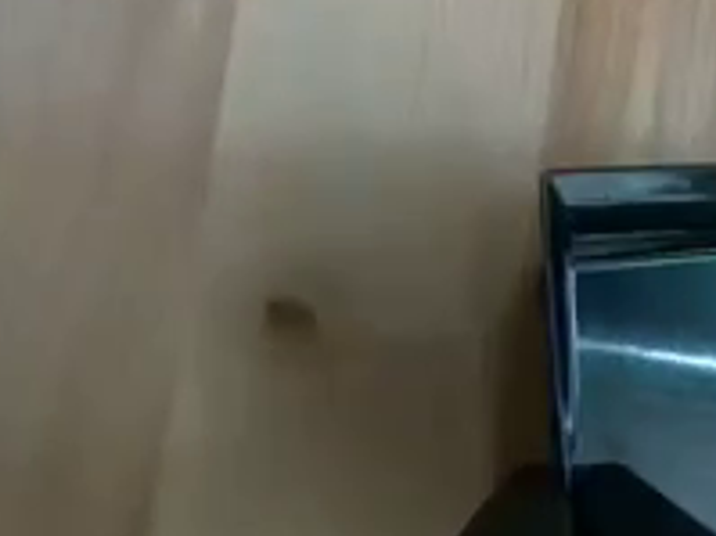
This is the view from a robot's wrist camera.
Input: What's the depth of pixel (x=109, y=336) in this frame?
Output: 10.2cm
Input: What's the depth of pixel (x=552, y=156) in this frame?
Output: 11.5cm
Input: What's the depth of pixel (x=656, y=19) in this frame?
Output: 11.9cm
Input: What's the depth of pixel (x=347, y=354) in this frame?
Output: 10.9cm
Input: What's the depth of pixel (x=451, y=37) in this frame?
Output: 11.1cm
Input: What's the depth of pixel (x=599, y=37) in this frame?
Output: 11.7cm
